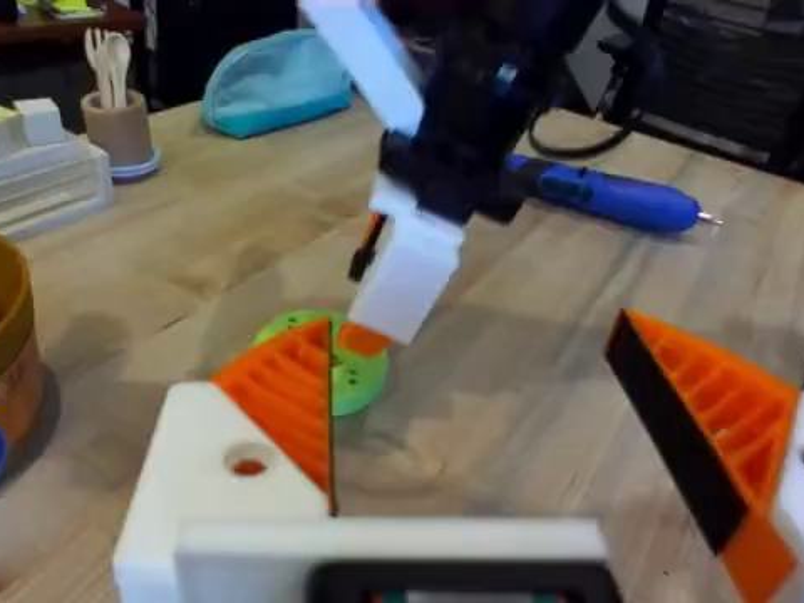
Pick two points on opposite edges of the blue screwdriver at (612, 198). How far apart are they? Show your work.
Actual size ~ 4.1 cm
Edge pixels: (609, 218), (617, 177)
Size in the image = sqrt((617 - 609)**2 + (218 - 177)**2) = 42 px
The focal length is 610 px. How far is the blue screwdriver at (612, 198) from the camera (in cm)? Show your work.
Distance = focal length * actual size / size in the image = 610 * 4.1 / 42 = 59.5 cm
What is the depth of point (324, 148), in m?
0.705
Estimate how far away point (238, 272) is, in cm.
49.2
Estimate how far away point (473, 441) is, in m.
0.375
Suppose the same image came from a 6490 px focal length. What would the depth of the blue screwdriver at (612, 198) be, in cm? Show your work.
Distance = focal length * actual size / size in the image = 6490 * 4.1 / 42 = 633.5 cm
